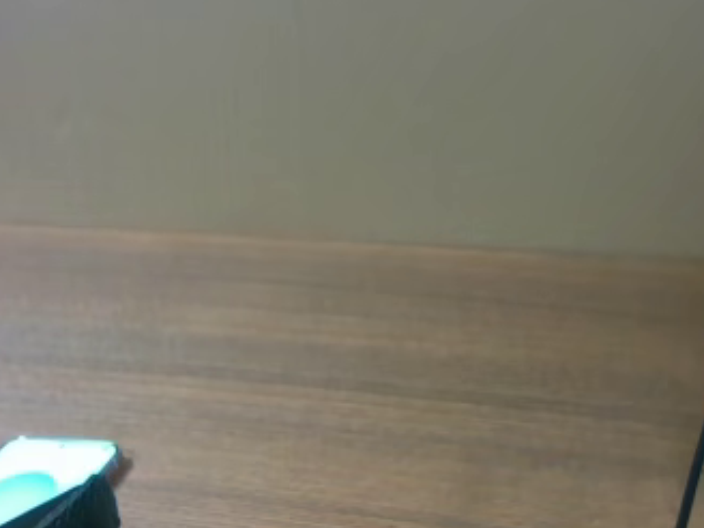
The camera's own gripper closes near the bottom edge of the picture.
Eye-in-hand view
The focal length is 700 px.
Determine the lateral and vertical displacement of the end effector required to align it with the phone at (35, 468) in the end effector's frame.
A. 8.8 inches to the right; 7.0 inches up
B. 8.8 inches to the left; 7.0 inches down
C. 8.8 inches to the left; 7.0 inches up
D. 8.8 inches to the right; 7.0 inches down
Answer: B. 8.8 inches to the left; 7.0 inches down
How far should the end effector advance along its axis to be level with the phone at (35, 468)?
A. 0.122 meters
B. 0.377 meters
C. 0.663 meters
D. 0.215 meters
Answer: D. 0.215 meters
